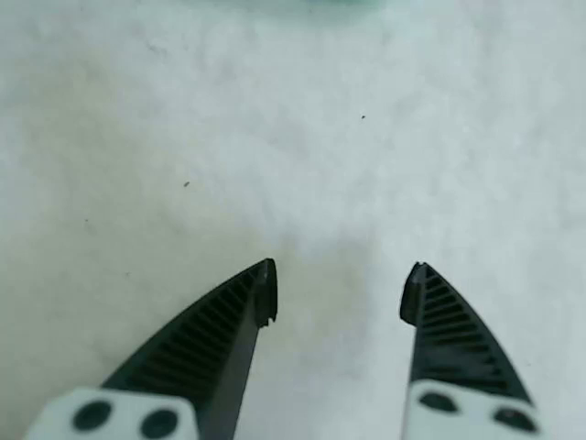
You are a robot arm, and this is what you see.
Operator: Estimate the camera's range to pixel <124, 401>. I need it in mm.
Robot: 76 millimeters
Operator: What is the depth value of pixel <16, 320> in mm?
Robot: 152 millimeters
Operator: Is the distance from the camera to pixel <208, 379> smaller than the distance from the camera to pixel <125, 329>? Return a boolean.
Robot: true
